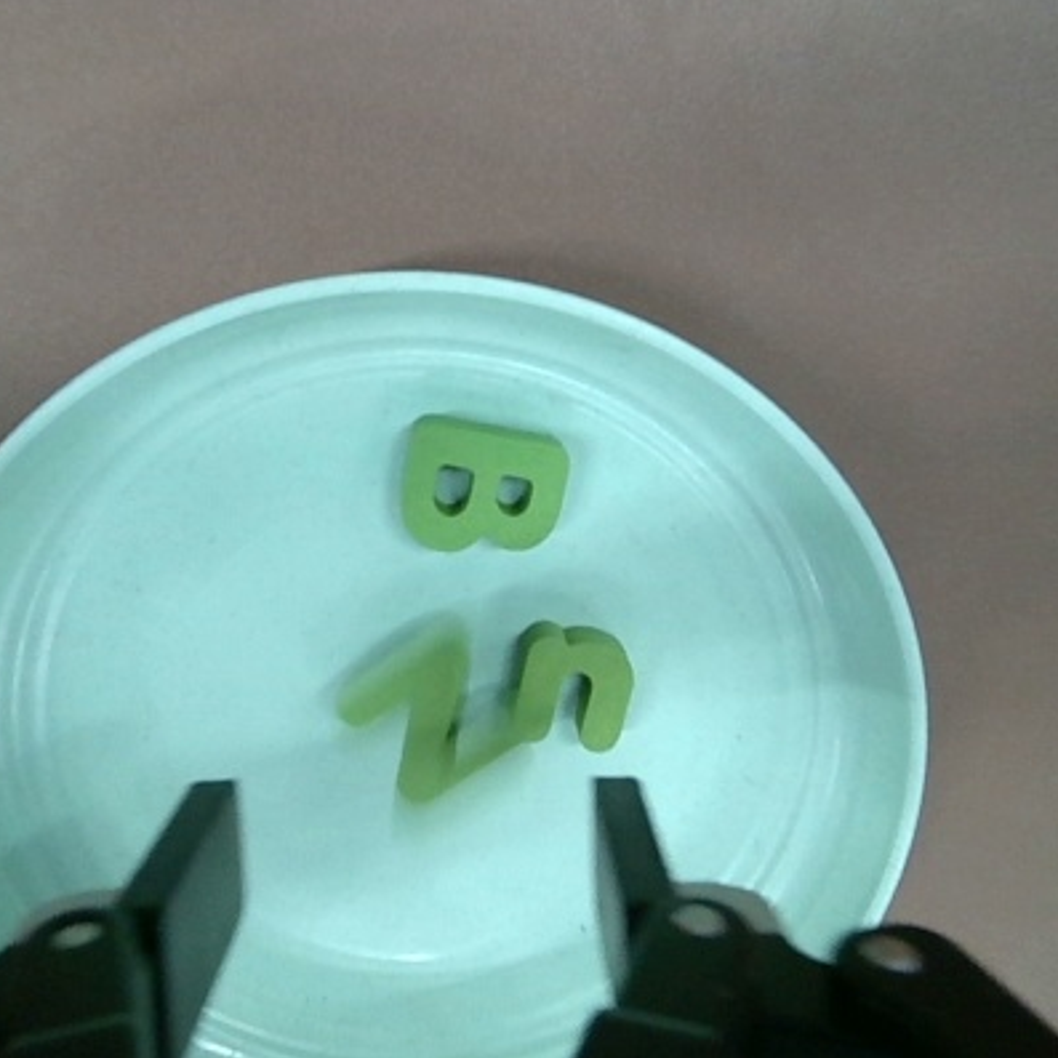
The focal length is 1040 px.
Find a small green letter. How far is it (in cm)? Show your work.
Position in the image: (481, 481)
Edges: (405, 476), (560, 505)
Size in pixels = sqrt((560 - 405)**2 + (505 - 476)**2) = 158 px
True size ~ 3.1 cm
Distance from the camera = focal length * true size / size in pixels = 1040 * 3.1 / 158 = 20.4 cm
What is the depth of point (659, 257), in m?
0.20
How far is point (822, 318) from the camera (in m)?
0.21
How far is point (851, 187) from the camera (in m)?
0.20
